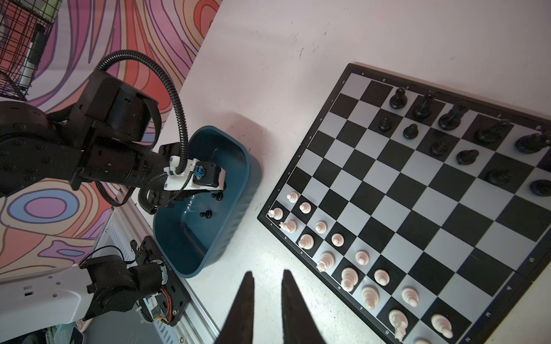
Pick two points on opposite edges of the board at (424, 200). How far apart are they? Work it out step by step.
Actual size ≈ 28.5 cm
Edge pixels: (357, 315), (484, 101)
Apparent size = √((484 − 357)² + (315 − 101)²) = 249 px
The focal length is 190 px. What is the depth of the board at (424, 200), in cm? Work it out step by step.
Distance = focal length × actual size / apparent size = 190 × 28.5 / 249 = 21.7 cm
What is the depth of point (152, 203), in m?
0.33
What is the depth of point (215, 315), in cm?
36.5
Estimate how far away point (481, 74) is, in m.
0.24
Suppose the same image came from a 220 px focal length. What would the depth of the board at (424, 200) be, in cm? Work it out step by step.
Distance = focal length × actual size / apparent size = 220 × 28.5 / 249 = 25.2 cm
